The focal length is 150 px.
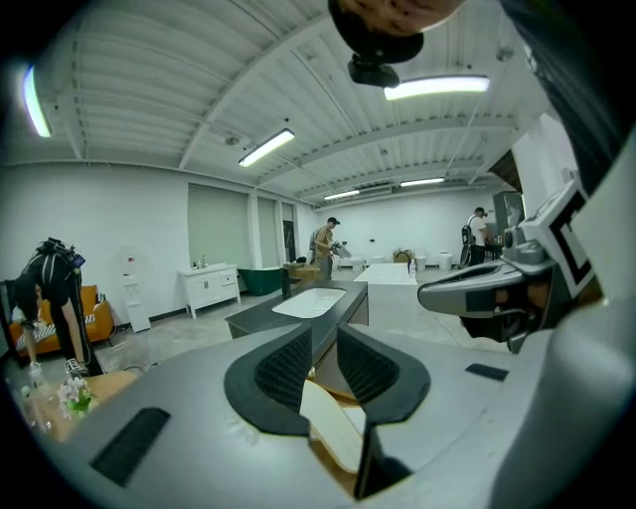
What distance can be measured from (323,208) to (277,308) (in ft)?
16.46

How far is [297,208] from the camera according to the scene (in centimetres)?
495.5

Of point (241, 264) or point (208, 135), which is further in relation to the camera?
point (241, 264)

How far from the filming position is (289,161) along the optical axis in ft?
8.31

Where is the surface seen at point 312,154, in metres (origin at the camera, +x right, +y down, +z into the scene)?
(-0.177, -1.881, 2.591)

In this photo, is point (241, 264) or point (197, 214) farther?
point (241, 264)

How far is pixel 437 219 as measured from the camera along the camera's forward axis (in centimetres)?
397.8

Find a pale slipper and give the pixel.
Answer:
(333,424)

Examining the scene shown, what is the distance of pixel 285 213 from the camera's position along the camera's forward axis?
4730 mm

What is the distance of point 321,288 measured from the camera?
3.359ft

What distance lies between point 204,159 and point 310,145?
6.576 feet

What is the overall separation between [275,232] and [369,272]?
3157 millimetres

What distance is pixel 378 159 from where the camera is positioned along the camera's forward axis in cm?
291.0

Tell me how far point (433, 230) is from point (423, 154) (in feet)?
8.07

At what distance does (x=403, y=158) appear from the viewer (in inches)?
110.61

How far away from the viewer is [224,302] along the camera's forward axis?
2.64m

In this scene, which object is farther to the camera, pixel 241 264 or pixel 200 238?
pixel 241 264

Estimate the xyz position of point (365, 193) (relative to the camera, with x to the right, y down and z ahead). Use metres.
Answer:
(1.423, -1.936, 4.643)
